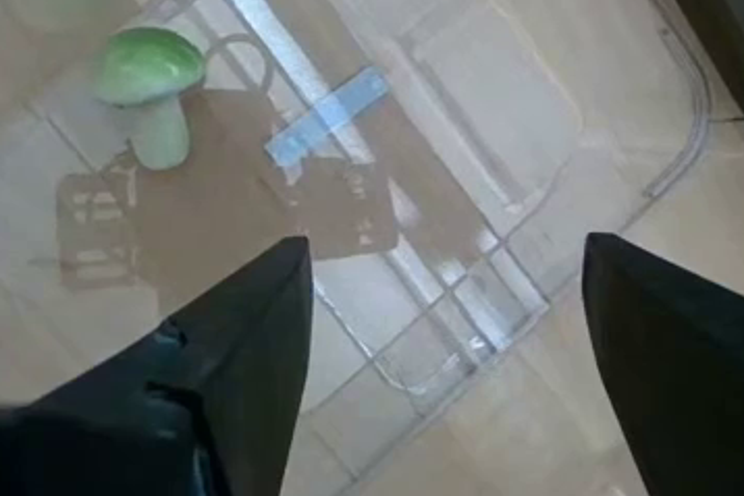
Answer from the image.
How much should the hand move in the plane at right angles to the fingers to point right at the green mushroom @ (146, 79)?
6.6 cm to the left, 1.7 cm up
